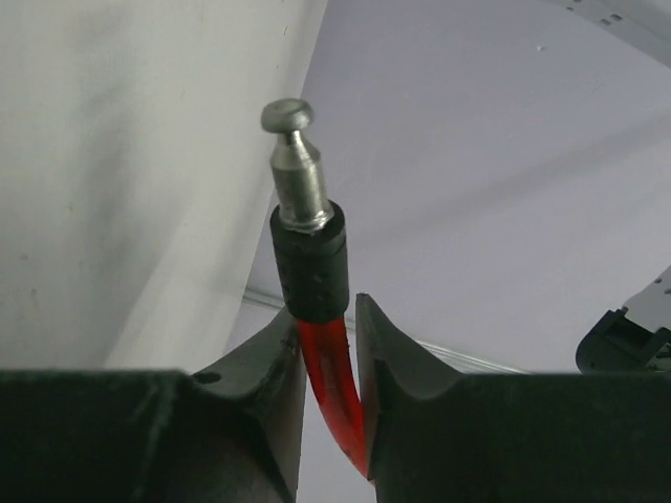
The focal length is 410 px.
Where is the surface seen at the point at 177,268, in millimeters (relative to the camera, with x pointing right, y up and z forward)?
(-76, -7, 194)

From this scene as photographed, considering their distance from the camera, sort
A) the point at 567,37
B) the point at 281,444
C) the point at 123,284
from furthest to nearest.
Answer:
the point at 567,37 → the point at 123,284 → the point at 281,444

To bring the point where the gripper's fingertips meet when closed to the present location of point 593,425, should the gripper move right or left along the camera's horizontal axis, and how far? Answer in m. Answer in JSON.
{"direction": "right", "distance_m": 0.022}

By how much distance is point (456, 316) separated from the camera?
3.075 ft

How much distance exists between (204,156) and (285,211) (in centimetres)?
11.5

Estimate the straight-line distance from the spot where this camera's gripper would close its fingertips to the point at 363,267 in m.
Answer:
0.725

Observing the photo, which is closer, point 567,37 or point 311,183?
point 311,183

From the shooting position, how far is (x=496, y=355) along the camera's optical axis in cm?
100.0

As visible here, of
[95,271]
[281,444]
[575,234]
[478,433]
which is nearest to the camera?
[478,433]

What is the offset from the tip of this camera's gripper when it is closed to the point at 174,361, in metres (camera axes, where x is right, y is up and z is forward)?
(-0.102, -0.051, 0.111)

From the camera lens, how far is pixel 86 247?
3.79 inches

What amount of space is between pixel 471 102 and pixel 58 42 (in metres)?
0.670

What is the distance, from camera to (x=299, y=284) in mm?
90

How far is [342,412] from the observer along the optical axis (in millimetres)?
118

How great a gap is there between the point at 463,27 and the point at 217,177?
1.728 feet

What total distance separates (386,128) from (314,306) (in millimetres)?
639

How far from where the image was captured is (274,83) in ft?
1.057

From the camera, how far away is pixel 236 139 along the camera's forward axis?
0.241 metres

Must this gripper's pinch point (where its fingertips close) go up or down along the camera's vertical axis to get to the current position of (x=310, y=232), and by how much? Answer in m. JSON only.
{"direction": "up", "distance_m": 0.022}

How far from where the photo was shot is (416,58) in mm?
616

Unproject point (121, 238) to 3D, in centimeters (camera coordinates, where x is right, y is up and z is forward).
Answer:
(-6.1, 0.5, 11.5)

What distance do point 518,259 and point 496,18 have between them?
17.71 inches

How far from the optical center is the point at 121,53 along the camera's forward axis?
0.085 metres

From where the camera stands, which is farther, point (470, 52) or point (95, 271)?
point (470, 52)

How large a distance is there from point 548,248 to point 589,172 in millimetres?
168

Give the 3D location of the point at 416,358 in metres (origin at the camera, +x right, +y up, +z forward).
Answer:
(0.017, -0.022, 0.086)

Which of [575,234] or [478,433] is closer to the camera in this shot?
[478,433]
